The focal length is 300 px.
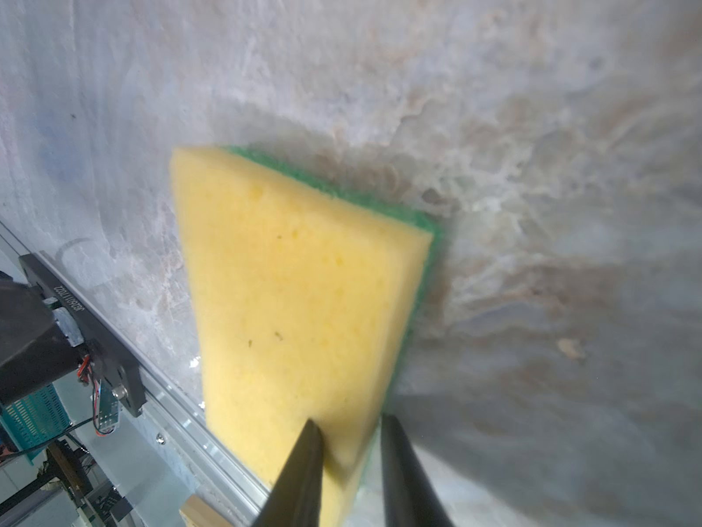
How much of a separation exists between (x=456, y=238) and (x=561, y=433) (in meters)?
0.050

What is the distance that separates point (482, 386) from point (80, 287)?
30.6 cm

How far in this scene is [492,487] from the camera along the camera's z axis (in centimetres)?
8.5

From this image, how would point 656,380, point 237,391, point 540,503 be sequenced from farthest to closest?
point 237,391 > point 540,503 > point 656,380

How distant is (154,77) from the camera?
10.6 centimetres

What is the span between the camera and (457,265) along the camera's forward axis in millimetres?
69

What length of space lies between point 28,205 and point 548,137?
1.190 ft

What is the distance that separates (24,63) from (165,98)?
0.130 meters

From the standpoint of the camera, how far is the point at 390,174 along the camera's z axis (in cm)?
7.0

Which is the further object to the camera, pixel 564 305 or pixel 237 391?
pixel 237 391

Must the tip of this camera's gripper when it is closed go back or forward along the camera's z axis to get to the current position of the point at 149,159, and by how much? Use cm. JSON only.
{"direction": "forward", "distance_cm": 3.0}

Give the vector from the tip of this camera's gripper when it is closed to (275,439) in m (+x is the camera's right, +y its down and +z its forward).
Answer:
(-0.029, 0.007, 0.010)

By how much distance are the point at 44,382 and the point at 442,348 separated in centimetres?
34.0

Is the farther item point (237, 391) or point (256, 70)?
point (237, 391)

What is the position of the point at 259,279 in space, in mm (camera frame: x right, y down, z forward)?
(-25, 4, 81)

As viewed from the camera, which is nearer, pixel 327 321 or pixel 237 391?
pixel 327 321

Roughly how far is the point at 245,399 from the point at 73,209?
7.18 inches

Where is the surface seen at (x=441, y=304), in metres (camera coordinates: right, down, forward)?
(0.023, 0.010, 0.074)

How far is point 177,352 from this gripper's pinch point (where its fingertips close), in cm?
13.5

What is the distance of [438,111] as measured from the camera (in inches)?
2.37

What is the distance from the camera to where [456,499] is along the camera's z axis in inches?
3.71

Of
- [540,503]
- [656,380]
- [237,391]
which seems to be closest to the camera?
[656,380]

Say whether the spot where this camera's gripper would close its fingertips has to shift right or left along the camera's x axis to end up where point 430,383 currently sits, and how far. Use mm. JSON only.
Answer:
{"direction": "right", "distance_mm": 20}

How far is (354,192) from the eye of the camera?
0.254 feet

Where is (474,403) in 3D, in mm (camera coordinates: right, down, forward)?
(33, 35, 79)

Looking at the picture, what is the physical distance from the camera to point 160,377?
21.1 cm

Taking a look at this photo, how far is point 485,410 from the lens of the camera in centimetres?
7.8
